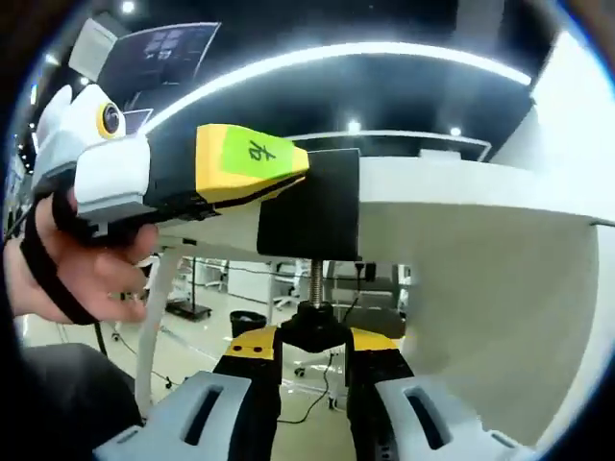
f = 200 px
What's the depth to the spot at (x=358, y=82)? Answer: 82.2 in
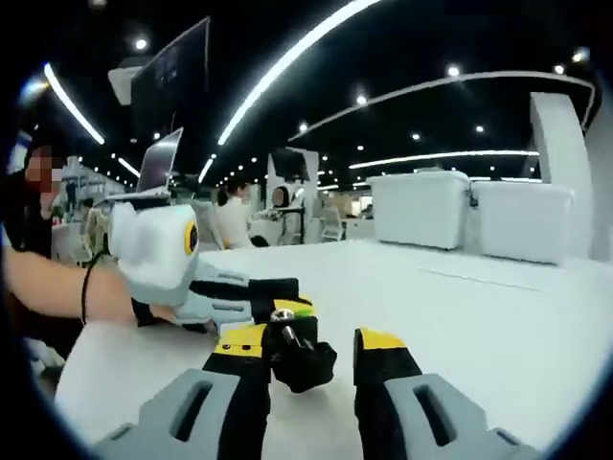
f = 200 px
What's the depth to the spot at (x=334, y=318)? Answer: 8.3 in
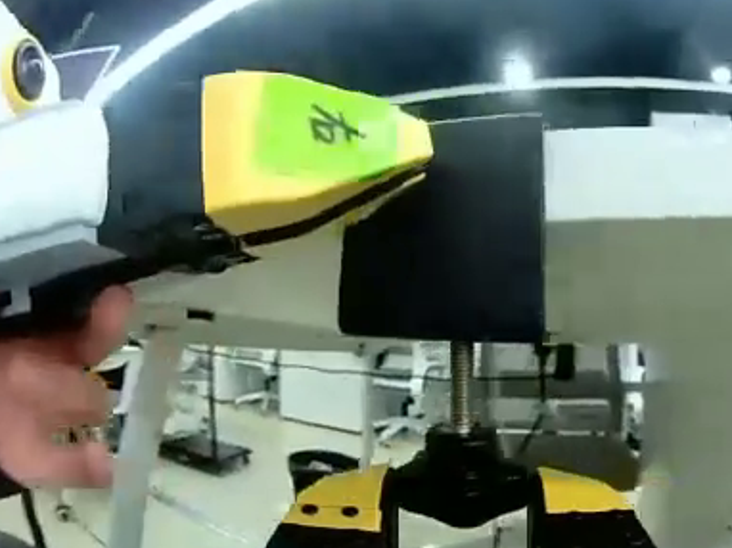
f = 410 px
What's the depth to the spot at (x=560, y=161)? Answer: 3.4 in
